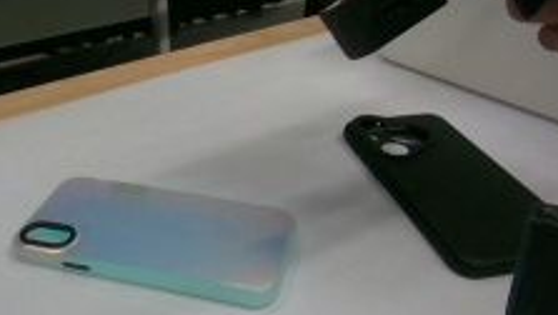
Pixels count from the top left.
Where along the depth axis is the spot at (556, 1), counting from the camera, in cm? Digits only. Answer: 25.2
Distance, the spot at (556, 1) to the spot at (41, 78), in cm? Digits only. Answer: 202.1
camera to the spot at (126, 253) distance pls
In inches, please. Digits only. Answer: 10.6
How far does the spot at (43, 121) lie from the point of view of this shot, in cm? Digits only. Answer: 40.9
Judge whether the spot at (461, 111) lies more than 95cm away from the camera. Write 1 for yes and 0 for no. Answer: 0
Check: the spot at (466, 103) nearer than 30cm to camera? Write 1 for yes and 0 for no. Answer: 0
